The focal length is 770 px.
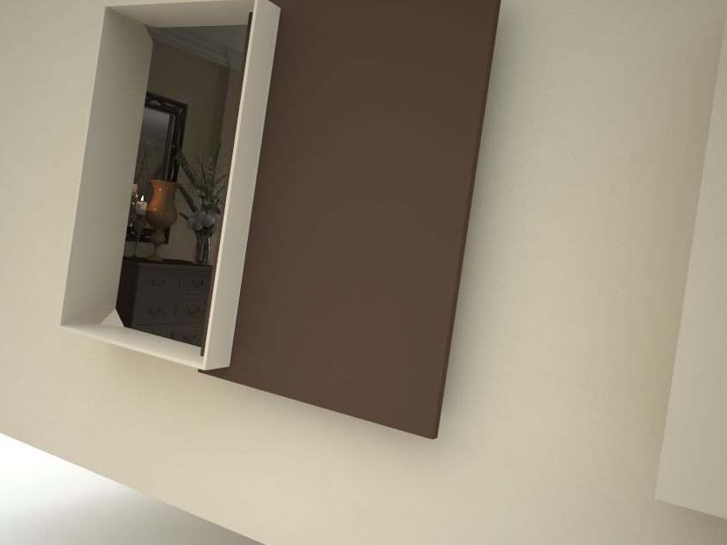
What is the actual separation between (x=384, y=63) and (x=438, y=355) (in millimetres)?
1001

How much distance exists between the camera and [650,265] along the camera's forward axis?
7.53 feet

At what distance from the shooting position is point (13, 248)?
3738 mm

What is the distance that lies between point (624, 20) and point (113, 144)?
208 centimetres

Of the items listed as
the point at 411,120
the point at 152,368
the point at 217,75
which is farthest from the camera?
the point at 217,75

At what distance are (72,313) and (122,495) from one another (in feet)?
7.67

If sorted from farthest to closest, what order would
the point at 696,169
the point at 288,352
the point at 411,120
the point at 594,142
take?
the point at 288,352 → the point at 411,120 → the point at 594,142 → the point at 696,169

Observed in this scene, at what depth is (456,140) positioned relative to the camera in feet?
8.09

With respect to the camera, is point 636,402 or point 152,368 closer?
point 636,402

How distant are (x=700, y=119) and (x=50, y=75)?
114 inches

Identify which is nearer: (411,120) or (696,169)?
(696,169)

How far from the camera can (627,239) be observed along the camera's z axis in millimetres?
2328

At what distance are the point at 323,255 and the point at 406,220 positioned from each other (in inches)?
13.5

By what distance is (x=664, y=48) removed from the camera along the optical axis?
7.51 feet

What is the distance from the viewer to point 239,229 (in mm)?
2813

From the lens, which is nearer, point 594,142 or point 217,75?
point 594,142

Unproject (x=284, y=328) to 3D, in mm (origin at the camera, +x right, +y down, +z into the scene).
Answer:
(-283, 199, 2767)

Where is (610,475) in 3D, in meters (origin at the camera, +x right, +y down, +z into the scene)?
(0.73, 0.60, 2.33)

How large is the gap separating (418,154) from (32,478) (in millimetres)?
3975

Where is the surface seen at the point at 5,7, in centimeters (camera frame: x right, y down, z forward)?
(-185, -137, 385)

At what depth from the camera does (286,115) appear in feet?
9.17

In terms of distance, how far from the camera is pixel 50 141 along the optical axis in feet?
11.9

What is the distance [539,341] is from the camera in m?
2.45
